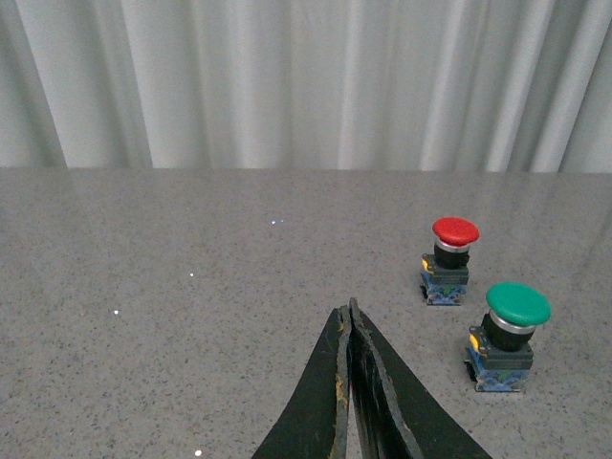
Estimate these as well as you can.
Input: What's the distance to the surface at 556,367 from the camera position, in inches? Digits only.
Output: 12
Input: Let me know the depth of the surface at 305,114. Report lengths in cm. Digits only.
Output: 61
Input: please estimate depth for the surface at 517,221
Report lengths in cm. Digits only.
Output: 50
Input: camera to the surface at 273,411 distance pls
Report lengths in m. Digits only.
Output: 0.26
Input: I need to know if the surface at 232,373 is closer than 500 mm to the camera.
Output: yes
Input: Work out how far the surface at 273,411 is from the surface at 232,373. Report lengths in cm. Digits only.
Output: 5
